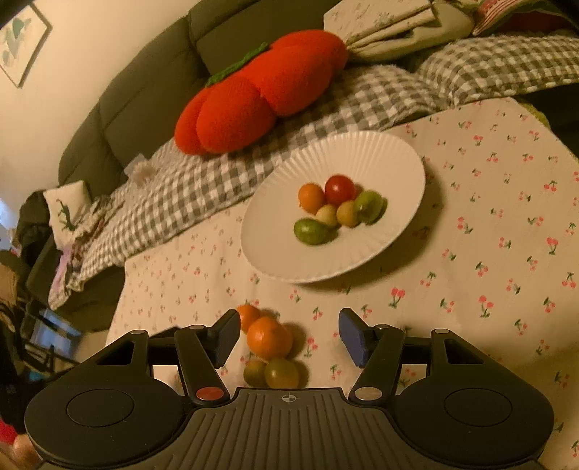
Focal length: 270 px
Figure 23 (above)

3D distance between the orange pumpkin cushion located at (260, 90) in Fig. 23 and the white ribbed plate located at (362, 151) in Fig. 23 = 0.174 m
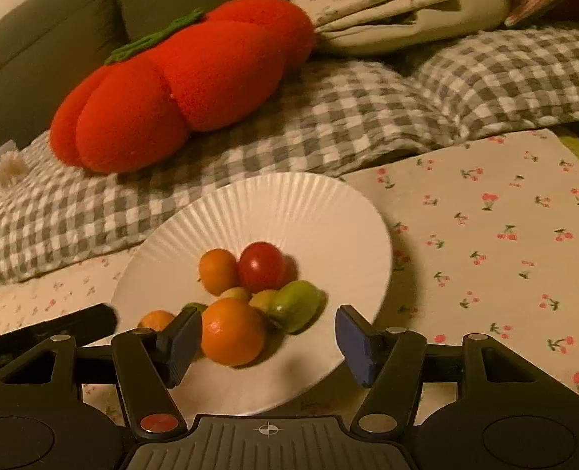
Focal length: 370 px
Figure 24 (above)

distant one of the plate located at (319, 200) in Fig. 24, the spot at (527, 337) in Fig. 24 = the plate located at (319, 200) in Fig. 24
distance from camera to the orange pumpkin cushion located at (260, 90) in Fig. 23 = 0.339 m
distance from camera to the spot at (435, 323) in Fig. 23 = 0.181 m
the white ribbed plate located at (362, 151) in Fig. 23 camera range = 0.304 m
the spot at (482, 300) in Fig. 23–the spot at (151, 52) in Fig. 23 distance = 1.181 m
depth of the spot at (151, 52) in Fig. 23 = 0.719 m
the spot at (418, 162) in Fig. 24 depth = 0.298 m
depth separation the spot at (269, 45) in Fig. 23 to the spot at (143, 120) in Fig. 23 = 0.472 m
